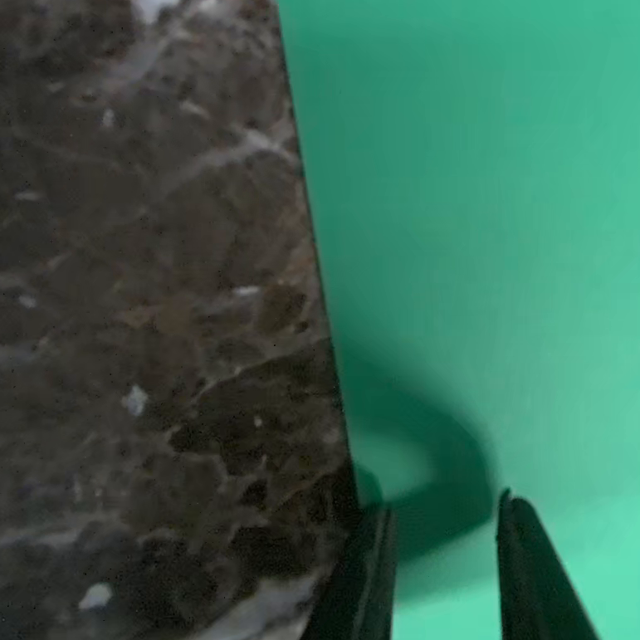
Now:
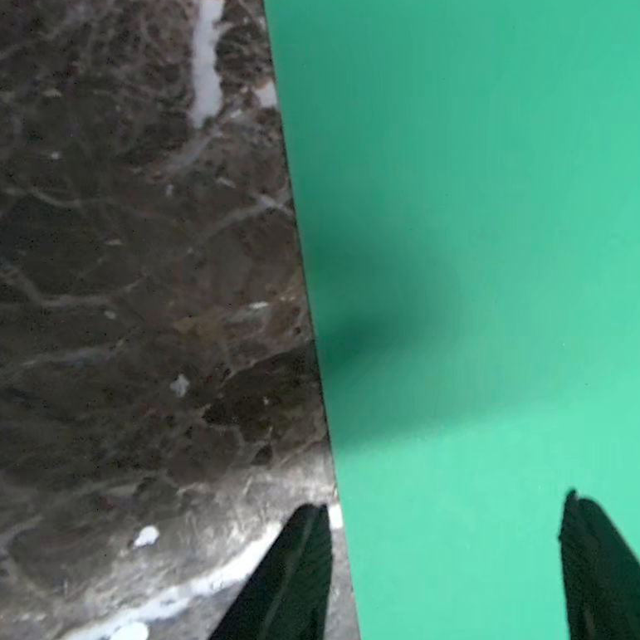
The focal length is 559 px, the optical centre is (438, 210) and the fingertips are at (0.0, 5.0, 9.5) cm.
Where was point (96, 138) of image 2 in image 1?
out of view
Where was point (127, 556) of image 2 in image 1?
[69, 622]
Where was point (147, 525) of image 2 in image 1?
[95, 582]
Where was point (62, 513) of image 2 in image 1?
out of view
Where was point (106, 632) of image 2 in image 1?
out of view
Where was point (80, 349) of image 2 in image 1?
out of view
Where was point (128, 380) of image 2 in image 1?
[58, 393]
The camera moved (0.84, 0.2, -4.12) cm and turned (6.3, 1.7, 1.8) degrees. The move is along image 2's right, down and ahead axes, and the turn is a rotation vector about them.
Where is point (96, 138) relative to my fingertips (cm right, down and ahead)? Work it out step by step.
Match in image 1: out of view, so can't triangulate
Depth: about 11.5 cm
Right of the camera = (x - centre x) * depth / focal length = (96 - 438) * 11.5 / 559 = -7.0 cm
Down from the camera = (y - centre y) * depth / focal length = (138 - 210) * 11.5 / 559 = -1.5 cm
Offset = (right, down, depth) - fingertips = (-7.0, -1.5, 11.5) - (0.0, 5.0, 9.5) = (-7.0, -6.5, 2.0) cm
Would closing now pinch that exact spot? no
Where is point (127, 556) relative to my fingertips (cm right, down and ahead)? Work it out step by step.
Match in image 1: (69, 622)
Lens distortion: small
With the camera's turn undone = (69, 622) rotated by (-6.3, -1.7, -1.8) degrees = (23, 750)
Disparity in y = 750 - 556 = 194 px
Pixels from centre = 750 - 210 = 540 px
Depth = (focal length * move down - pixels from centre * move ahead) / disparity = (559 * 0.2 - 540 * (-4.12)) / 194 = (111.8 - (-2224.8)) / 194 = 2336.6 / 194 = 12.0 cm
Right of the camera: about -6.7 cm
Down from the camera: about 7.0 cm
Offset = (right, down, depth) - fingertips = (-6.7, 7.0, 12.0) - (0.0, 5.0, 9.5) = (-6.7, 2.0, 2.5) cm
Would closing now pinch that exact spot? no
